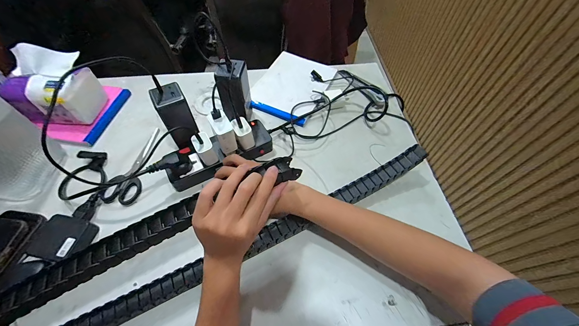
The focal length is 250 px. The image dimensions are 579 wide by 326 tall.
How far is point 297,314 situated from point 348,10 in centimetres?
82.0

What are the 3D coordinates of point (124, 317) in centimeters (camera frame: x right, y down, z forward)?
(-22.1, 20.7, 33.2)

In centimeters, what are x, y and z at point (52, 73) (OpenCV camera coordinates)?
(-46.8, -17.7, 48.6)

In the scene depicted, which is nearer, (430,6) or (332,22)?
(332,22)

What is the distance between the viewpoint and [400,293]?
1.204 feet

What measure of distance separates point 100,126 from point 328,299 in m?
0.57

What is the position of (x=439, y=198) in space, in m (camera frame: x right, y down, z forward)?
(0.277, 0.065, 0.455)

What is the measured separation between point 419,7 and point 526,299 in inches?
76.50

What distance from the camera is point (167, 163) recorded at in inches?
15.69

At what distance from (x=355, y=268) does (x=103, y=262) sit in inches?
14.89

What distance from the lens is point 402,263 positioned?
317 mm

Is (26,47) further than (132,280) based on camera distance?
Yes

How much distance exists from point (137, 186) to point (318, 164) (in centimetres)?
34.2

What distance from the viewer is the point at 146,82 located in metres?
0.63

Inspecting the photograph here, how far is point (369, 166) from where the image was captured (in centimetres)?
49.0

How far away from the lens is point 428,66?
1.56 metres

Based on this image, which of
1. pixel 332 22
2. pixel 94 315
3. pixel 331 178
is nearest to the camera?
pixel 94 315

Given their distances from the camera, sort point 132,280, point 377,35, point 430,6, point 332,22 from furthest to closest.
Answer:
1. point 377,35
2. point 430,6
3. point 332,22
4. point 132,280

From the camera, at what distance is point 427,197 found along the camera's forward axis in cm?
45.3

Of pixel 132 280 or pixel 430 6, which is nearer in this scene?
pixel 132 280

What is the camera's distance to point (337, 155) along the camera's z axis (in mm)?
509

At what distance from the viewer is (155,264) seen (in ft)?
1.28

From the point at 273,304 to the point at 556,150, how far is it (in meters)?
1.01
